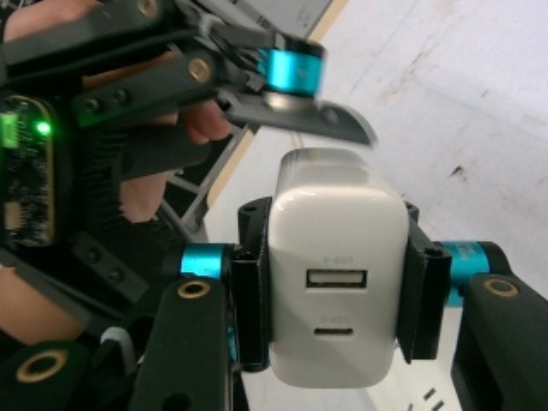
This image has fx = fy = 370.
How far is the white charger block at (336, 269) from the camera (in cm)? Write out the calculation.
Physical span ≈ 3.0 cm
Endpoints: (271, 264), (400, 274)
Span in the image = √((400 − 271)² + (274 − 264)²) = 129 px
Depth = focal length × physical span / span in the image = 370 × 3.0 / 129 = 8.6 cm
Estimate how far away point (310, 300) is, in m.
0.09
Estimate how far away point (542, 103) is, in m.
0.22
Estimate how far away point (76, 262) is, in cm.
12.7
